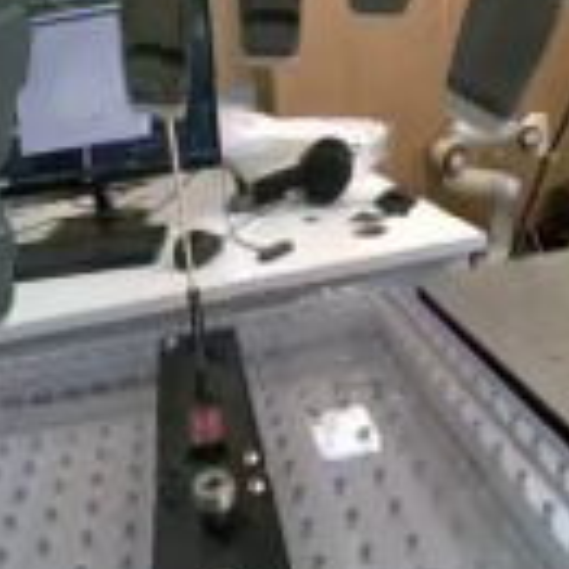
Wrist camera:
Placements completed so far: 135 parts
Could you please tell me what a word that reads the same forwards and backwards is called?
A palindrome
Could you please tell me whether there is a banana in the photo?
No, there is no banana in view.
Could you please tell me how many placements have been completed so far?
So far, 135 parts have been placed.
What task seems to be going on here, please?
A robot or hand-held gripper seems to be working with small parts on a black board, though the exact task isn't clear.
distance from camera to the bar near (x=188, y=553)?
I'd estimate 0.315 m.
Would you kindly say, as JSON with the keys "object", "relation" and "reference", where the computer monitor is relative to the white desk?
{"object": "computer monitor", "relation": "on", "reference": "white desk"}
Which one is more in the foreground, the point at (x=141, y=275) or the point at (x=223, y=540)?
I'd say the point at (x=223, y=540).
